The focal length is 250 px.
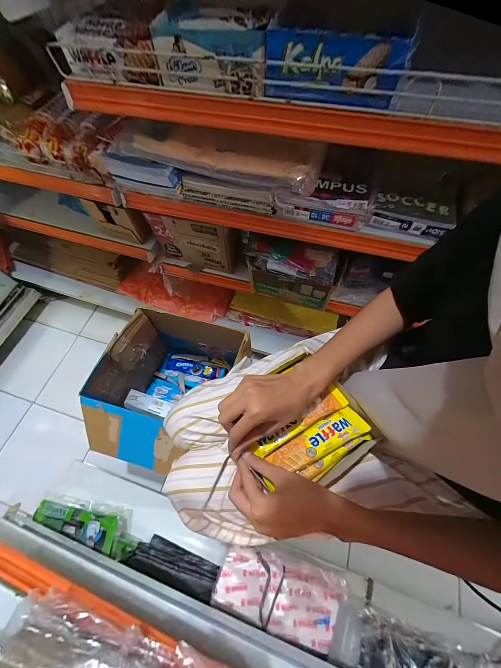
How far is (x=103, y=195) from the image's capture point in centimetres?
63.0

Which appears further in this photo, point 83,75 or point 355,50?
point 83,75

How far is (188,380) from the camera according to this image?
0.93 m

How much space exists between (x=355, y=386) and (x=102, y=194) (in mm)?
717

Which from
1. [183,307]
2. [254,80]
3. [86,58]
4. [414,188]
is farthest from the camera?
[183,307]

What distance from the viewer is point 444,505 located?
33.6cm

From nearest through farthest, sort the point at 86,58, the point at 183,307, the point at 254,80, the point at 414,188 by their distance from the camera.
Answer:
the point at 254,80
the point at 86,58
the point at 414,188
the point at 183,307

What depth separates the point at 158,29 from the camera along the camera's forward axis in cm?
35.5

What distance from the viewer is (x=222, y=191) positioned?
542mm

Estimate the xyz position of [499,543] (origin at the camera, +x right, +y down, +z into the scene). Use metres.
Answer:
(0.254, 0.214, 0.259)

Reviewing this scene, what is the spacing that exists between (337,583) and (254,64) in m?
1.02

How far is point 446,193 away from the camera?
1.632 feet

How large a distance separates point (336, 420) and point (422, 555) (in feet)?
0.52

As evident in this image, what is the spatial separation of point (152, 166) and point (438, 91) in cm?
47.6

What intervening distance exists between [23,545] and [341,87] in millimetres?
1003

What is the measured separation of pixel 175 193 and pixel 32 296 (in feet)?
3.01

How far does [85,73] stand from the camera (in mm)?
411

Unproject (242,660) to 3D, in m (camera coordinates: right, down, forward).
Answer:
(-0.015, 0.591, 0.460)

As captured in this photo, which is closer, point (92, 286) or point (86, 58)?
point (86, 58)

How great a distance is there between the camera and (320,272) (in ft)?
2.05

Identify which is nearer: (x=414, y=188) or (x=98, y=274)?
(x=414, y=188)

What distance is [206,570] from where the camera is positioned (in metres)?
0.62

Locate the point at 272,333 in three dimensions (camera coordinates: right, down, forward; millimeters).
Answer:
(84, -2, 952)
